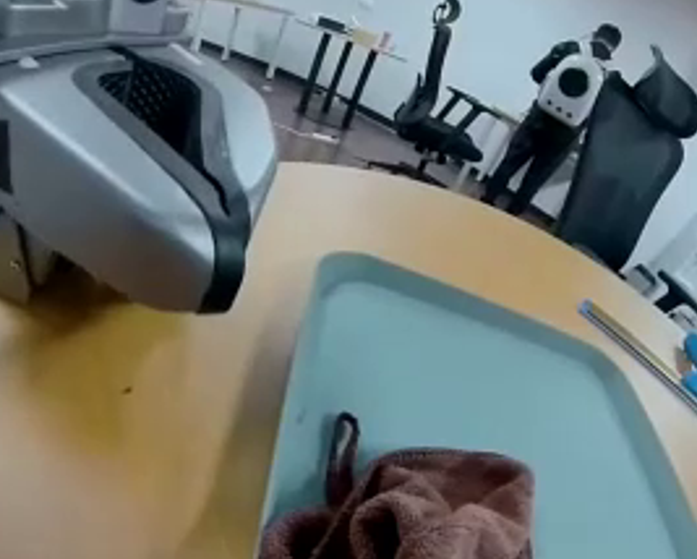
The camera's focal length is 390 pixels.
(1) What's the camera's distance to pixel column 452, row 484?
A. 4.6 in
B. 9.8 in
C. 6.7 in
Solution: A
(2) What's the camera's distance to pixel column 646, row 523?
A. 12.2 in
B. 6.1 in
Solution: B
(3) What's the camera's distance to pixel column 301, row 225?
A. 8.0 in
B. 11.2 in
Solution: B
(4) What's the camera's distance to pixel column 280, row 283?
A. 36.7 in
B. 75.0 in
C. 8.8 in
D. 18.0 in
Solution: C
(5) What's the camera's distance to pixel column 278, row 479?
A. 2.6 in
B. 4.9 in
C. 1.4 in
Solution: B
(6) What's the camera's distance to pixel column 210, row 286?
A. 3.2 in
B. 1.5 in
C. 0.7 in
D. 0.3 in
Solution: A
